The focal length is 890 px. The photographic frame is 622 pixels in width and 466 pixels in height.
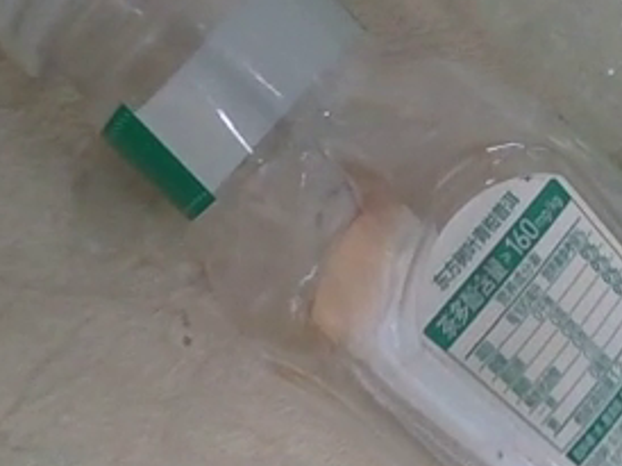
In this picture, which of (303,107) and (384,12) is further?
(384,12)

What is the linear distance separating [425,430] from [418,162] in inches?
1.51

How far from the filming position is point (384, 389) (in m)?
0.123

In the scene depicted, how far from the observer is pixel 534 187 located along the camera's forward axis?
0.123m

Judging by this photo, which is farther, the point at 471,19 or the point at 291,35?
the point at 471,19

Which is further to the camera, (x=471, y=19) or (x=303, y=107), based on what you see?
(x=471, y=19)

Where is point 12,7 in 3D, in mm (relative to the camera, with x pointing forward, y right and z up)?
(127, -41, 31)

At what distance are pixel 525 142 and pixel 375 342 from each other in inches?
1.44

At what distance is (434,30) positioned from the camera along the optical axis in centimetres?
18.7

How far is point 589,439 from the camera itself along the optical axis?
12.2 centimetres

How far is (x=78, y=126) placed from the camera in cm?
15.7

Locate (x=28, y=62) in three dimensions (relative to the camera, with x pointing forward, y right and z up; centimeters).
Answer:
(13.3, -4.0, 2.4)

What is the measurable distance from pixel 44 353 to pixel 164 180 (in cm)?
4.2

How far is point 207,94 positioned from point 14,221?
0.144 feet

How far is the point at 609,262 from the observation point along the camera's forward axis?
125 millimetres

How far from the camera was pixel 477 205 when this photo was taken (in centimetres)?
12.2

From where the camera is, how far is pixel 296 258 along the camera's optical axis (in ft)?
0.428

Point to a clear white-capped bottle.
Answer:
(568, 378)
